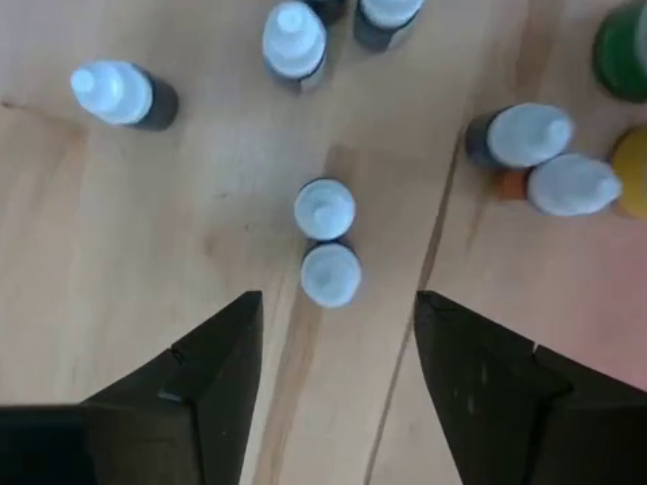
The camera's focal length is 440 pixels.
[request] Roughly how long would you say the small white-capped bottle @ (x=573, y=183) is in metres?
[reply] 0.025 m.
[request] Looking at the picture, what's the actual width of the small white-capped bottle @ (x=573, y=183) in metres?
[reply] 0.017 m or so.
